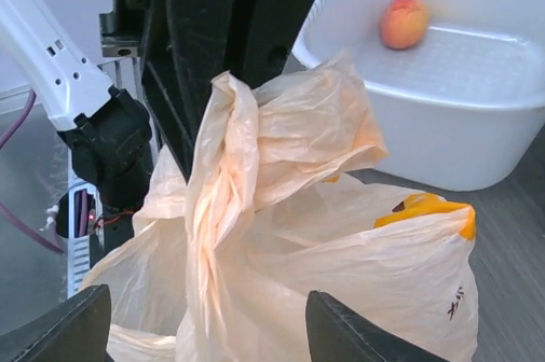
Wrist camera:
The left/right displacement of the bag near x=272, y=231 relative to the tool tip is three centimetres to the right.
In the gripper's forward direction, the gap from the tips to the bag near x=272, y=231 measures five centimetres.
